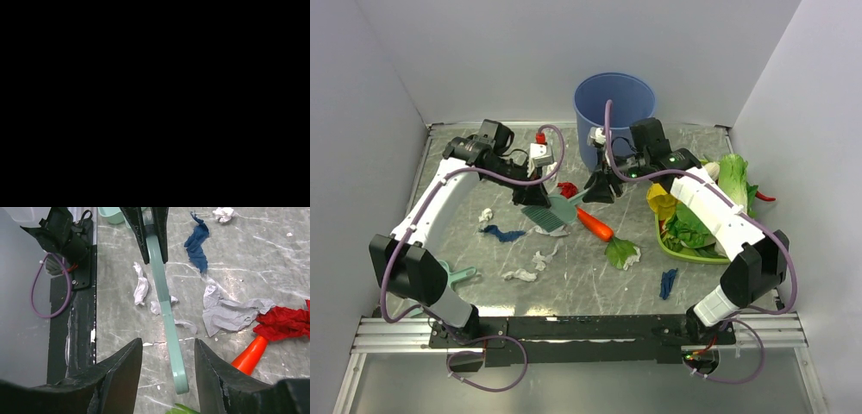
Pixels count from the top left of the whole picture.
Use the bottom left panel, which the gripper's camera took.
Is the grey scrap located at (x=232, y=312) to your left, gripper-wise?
no
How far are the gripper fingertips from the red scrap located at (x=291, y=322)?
27.8 cm
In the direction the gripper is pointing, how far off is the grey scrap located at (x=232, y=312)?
17.9 cm
